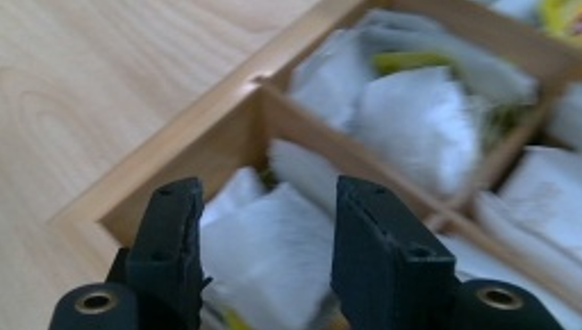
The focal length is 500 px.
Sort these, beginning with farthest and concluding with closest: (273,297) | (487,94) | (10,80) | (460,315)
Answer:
(10,80) > (487,94) > (273,297) > (460,315)

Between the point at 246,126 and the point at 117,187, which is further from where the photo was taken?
the point at 246,126

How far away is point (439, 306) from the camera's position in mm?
73

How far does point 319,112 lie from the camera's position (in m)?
0.184

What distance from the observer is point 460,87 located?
0.161 metres

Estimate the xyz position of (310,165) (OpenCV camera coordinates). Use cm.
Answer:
(0.6, 0.0, 16.0)

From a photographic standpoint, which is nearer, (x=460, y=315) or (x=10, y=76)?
(x=460, y=315)

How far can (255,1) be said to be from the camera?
11.48 inches

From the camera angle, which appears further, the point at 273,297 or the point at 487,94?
the point at 487,94

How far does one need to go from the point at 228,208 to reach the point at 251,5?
165 mm

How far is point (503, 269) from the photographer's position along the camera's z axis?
4.92 inches

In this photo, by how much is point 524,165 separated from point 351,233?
88 mm

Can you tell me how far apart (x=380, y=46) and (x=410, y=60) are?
0.039ft

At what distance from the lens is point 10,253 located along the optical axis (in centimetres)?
21.3

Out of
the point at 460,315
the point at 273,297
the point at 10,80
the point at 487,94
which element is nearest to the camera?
the point at 460,315

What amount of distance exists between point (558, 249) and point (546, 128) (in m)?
0.042

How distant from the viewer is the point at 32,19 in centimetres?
29.7

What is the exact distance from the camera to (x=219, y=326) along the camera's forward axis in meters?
0.135

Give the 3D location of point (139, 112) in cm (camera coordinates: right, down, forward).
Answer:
(-7.9, -2.7, 25.2)

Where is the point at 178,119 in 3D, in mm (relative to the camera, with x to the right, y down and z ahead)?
(-36, -14, 154)

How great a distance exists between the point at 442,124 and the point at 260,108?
0.057m

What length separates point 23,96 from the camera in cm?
26.3

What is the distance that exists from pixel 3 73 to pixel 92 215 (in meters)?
0.189
